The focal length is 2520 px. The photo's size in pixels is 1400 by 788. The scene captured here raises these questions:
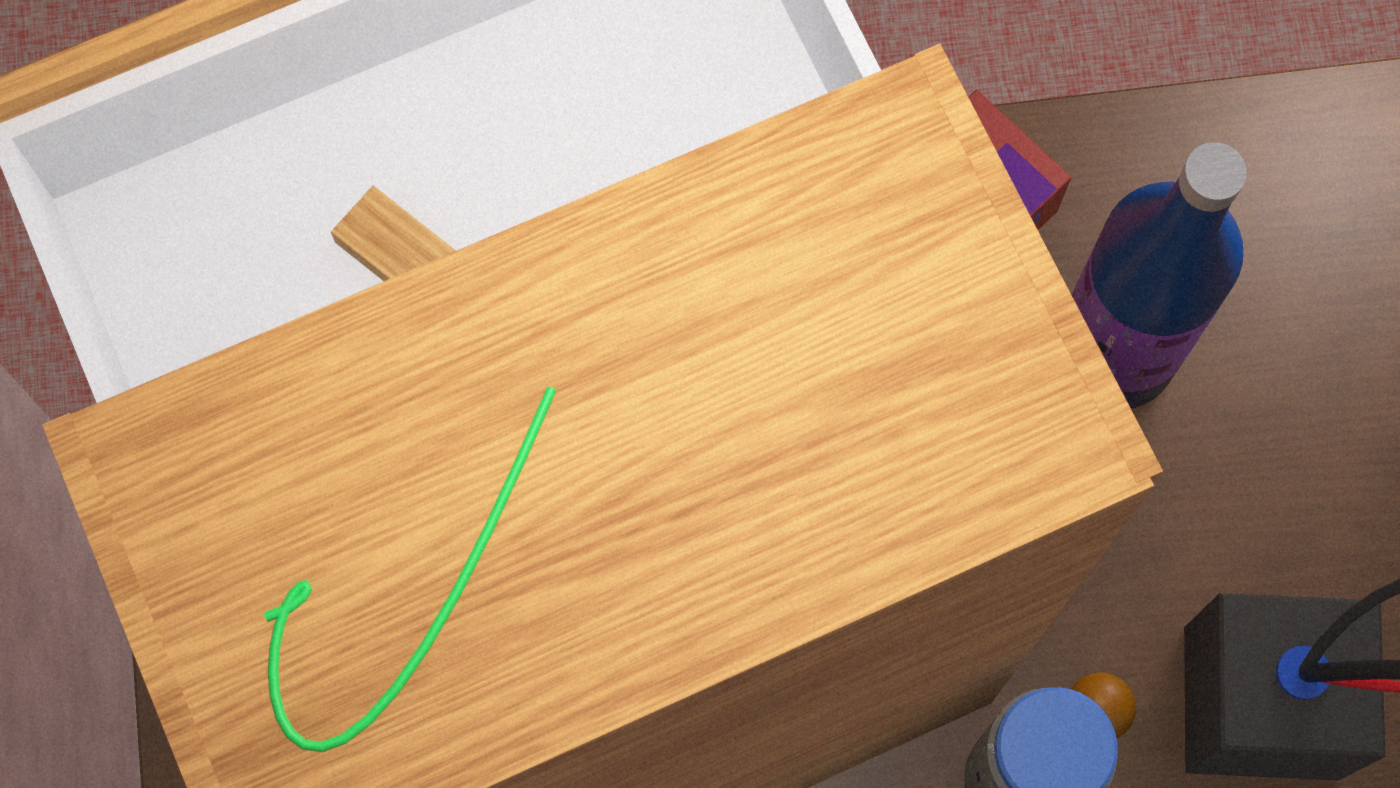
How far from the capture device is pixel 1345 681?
4.365ft

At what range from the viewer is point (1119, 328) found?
137.9 centimetres

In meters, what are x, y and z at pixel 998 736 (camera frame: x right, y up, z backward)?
(0.156, -0.179, -1.319)

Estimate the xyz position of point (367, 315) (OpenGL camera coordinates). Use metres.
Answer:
(-0.128, 0.030, -0.971)

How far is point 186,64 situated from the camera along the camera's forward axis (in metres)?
1.031

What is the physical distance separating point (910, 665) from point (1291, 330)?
0.499 m

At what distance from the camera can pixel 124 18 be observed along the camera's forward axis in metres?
2.405

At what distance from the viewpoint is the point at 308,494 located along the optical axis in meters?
0.951

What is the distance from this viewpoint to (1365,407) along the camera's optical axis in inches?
59.61

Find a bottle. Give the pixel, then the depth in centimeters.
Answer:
(1163, 271), 131.0 centimeters

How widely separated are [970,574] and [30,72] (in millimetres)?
425

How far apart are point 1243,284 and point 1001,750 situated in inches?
14.86

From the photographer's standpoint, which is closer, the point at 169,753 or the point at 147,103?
the point at 147,103

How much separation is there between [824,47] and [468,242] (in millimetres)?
174

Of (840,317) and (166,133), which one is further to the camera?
(166,133)

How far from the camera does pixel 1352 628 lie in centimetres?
137.1

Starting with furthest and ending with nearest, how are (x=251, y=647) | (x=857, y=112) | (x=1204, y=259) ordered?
(x=1204, y=259) > (x=857, y=112) > (x=251, y=647)

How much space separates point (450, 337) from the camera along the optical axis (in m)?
0.969
